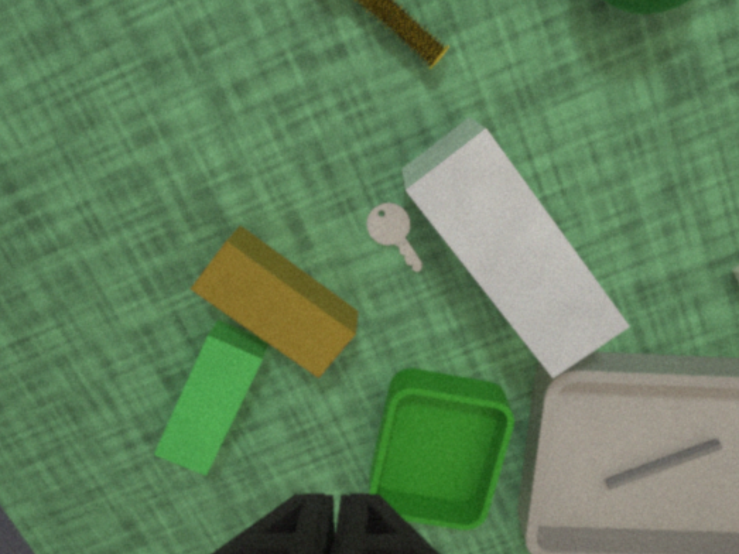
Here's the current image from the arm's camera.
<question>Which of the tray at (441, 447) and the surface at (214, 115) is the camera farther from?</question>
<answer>tray at (441, 447)</answer>
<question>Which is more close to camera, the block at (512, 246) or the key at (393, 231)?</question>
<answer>block</answer>
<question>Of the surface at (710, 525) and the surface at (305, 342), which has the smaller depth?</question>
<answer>surface at (305, 342)</answer>
